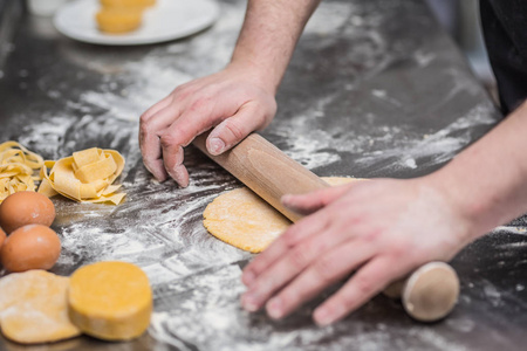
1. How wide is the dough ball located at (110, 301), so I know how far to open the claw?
59 mm.
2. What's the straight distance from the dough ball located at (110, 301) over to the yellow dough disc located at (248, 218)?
163 mm.
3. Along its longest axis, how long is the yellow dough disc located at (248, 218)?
129 mm.
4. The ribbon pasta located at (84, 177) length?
68 mm.
